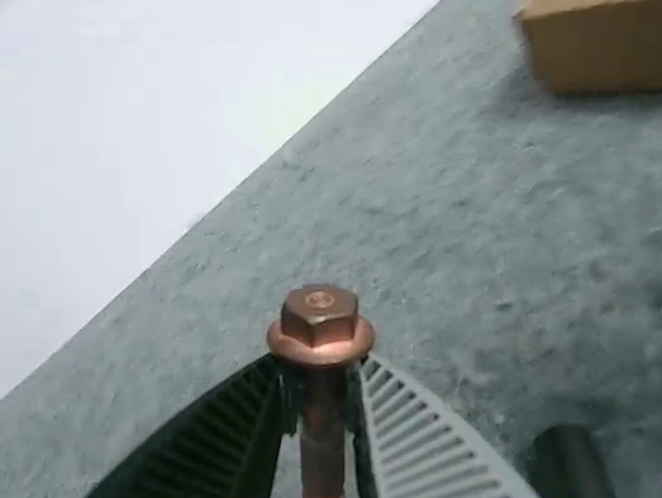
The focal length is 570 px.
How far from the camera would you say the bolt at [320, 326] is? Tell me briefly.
4.3 inches, roughly.

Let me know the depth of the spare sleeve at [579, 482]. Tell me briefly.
About 6.4 inches from the camera.

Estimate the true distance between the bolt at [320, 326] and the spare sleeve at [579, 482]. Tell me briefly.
Roughly 4.1 inches.

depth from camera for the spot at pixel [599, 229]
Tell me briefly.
That's 9.2 inches.

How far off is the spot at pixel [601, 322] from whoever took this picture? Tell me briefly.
The depth is 8.0 inches.

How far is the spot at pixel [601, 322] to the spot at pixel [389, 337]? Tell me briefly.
They're about 3.5 inches apart.

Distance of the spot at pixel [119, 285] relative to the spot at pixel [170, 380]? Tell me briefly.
The distance is about 6.2 inches.

